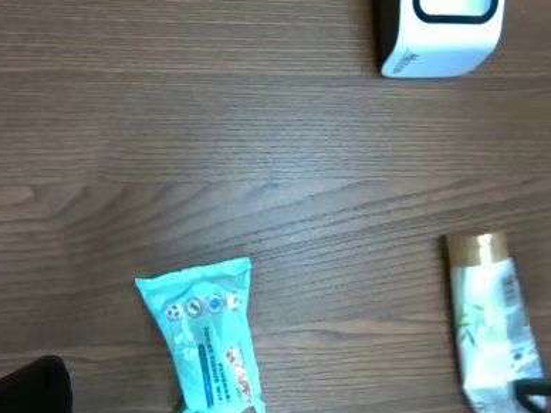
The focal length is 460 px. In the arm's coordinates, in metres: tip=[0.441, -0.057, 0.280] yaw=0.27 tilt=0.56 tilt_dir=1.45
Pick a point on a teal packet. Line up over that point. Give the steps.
Teal packet: at (196, 297)
Spot straight below the gripper: (224, 283)
Gap right in the image: about -0.021 m
Gap up in the image: about -0.011 m
Image right, in the arm's axes = (cos(yaw), sin(yaw)) = (cos(0.27), sin(0.27)) = (0.964, 0.267)
Image up, in the arm's axes = (-sin(yaw), cos(yaw)) = (-0.267, 0.964)
Move = gap right * image right + gap up * image up = -0.021 * (0.964, 0.267) + (-0.011) * (-0.267, 0.964) = (-0.017, -0.016) m
New position = tip + move = (0.441, -0.057) + (-0.017, -0.016) = (0.424, -0.073) m
Length of the move = sqrt((-0.017)^2 + (-0.016)^2) = 0.023 m
Lined up before the move (within 0.02 m)? 0.023 >= 0.02, so no
